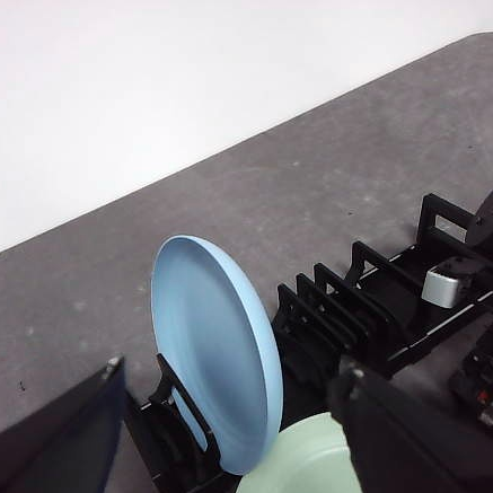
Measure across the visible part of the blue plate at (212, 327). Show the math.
Physical span ~ 19.3 cm
Edge pixels: (165, 242), (272, 442)
Apparent span = sqrt((272 - 165)**2 + (442 - 242)**2) = 227 px
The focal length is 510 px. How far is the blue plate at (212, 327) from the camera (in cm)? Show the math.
Distance = focal length * physical span / apparent span = 510 * 19.3 / 227 = 43.4 cm
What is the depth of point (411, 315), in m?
0.499
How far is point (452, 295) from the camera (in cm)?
40.0
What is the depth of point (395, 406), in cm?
10.1
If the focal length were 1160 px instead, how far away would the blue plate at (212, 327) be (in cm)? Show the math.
Distance = focal length * physical span / apparent span = 1160 * 19.3 / 227 = 98.6 cm
